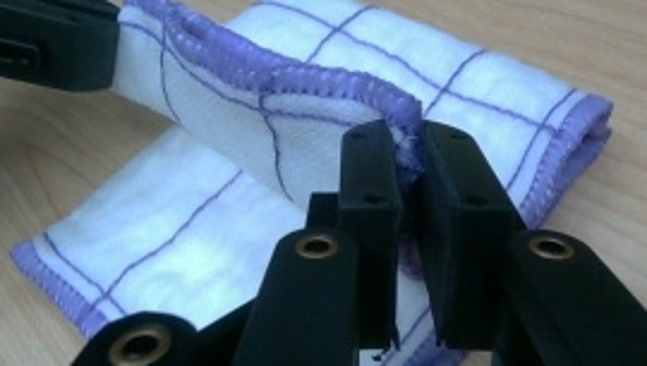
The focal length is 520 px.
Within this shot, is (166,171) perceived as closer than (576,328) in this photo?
No

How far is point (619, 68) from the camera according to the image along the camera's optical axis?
0.611 ft

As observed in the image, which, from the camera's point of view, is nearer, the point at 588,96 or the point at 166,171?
the point at 588,96

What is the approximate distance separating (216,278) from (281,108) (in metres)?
0.08

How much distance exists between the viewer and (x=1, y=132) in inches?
9.11

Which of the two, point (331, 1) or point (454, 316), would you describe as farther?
point (331, 1)

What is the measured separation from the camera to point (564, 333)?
0.05m

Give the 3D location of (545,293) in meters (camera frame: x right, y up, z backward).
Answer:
(0.026, -0.013, -0.061)

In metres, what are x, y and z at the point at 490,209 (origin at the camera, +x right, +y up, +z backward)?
(0.023, -0.004, -0.071)

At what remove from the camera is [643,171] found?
160mm

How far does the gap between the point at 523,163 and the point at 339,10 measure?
0.10 metres

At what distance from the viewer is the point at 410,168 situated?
94 mm

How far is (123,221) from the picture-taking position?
0.18 metres

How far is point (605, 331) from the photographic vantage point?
54 mm

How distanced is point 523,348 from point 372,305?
0.02 metres

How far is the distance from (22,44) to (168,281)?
0.08m

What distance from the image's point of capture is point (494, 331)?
0.08 m

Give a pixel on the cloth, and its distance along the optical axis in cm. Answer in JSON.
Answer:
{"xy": [492, 96], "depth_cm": 18.2}
